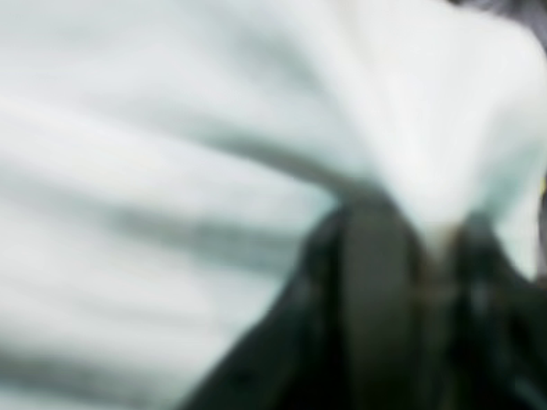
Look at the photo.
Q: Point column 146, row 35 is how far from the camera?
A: 5.8 inches.
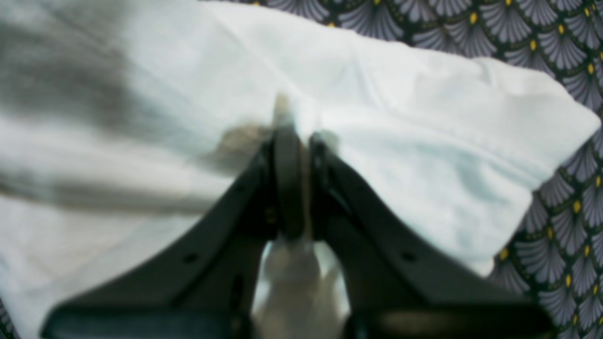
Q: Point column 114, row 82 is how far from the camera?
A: 4.0 inches.
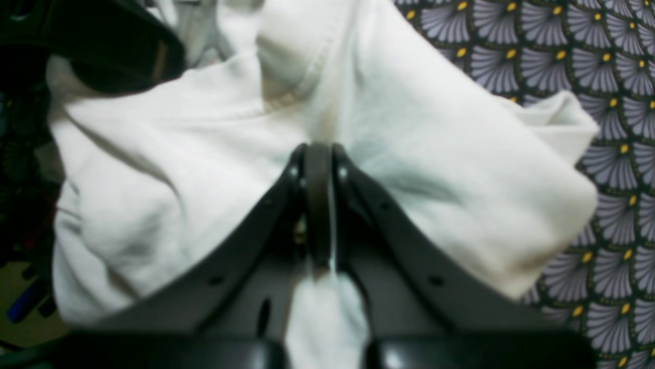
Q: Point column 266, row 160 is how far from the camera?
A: 5.2 inches.
